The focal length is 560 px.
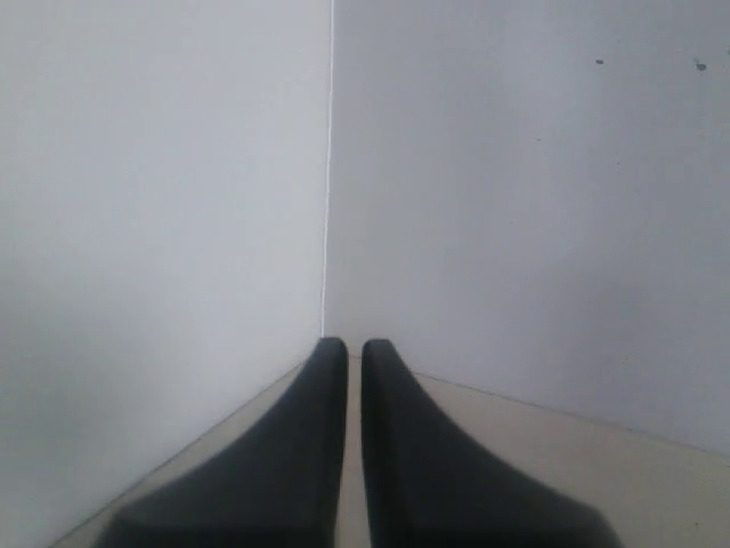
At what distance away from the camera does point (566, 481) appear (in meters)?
0.580

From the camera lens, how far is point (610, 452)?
0.633 meters

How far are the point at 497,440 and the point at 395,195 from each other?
0.328 meters

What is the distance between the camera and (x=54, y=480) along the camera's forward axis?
1.463 feet

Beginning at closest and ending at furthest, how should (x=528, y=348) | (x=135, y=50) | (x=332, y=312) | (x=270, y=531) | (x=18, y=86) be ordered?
(x=270, y=531) → (x=18, y=86) → (x=135, y=50) → (x=528, y=348) → (x=332, y=312)

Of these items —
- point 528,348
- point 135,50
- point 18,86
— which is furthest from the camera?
point 528,348

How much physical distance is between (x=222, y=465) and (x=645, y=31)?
26.31 inches

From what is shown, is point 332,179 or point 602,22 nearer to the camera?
point 602,22

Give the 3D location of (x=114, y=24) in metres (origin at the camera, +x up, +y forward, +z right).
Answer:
(0.171, 0.433, -0.189)

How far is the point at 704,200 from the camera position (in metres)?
0.603

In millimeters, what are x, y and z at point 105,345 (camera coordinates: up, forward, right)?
(-80, 472, -214)

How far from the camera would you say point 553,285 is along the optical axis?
2.244ft

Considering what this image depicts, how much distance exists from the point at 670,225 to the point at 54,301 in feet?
1.980

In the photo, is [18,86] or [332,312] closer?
[18,86]

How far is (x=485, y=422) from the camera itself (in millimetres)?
677

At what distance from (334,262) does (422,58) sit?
301 millimetres

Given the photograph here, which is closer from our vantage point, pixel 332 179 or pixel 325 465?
pixel 325 465

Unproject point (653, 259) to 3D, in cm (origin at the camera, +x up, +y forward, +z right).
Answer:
(-1.2, 63.3, 32.4)

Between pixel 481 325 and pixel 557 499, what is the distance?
688 millimetres

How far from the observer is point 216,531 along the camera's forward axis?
0.162ft

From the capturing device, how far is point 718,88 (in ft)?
1.906

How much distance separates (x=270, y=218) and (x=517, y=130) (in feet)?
1.025

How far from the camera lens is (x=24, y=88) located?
0.374m
